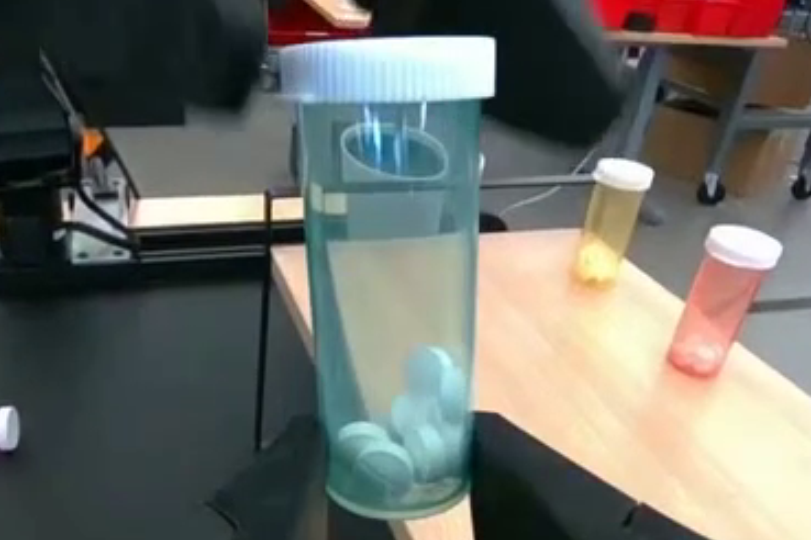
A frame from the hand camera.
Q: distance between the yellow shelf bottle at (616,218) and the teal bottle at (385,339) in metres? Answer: approx. 0.293 m
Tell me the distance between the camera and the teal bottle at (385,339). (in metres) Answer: approx. 0.095 m
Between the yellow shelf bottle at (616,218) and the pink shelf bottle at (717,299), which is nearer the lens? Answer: the pink shelf bottle
